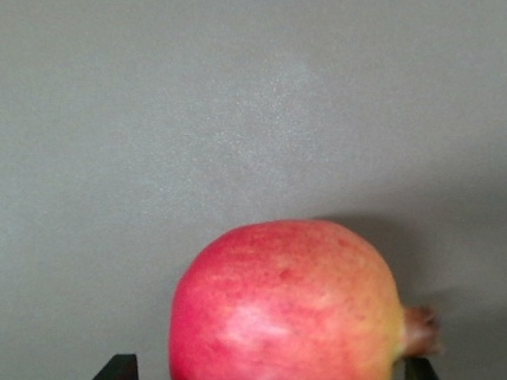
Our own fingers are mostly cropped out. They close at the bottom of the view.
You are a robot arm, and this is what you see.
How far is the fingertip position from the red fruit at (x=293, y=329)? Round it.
2 in
